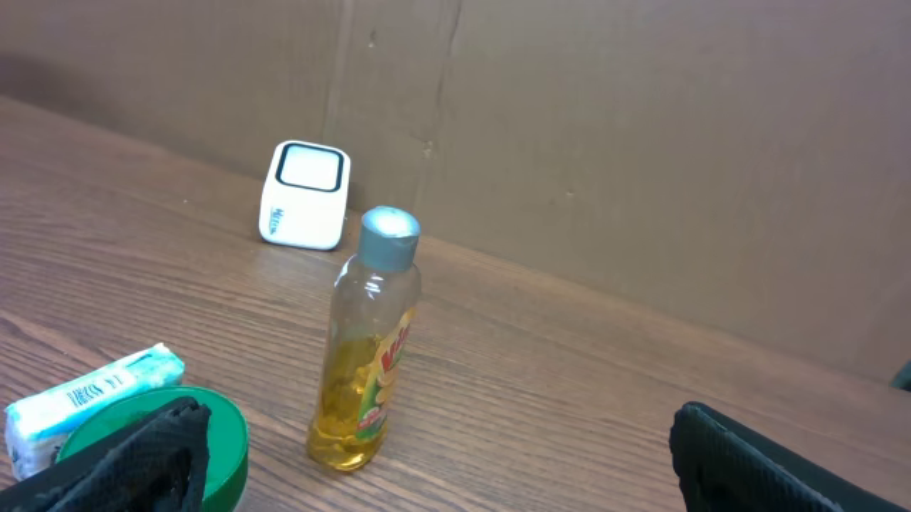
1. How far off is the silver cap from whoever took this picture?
That's 0.234 meters.
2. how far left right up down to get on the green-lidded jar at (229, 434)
Slide 0.094 meters to the left and 0.079 meters down.
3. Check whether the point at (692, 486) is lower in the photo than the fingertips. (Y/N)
Y.
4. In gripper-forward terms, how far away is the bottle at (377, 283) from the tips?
About 0.139 meters.
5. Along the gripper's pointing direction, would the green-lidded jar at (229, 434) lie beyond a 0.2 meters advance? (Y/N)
N
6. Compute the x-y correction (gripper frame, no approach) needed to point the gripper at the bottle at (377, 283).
The sideways and vertical offset from the gripper's axis to the bottle at (377, 283) is 0.039 meters to the left and 0.042 meters down.
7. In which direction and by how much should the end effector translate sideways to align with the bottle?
Looks like 0.039 meters to the left.
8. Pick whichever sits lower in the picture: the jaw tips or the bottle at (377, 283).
The jaw tips are lower in the picture.
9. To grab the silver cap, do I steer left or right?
It's left for the silver cap.
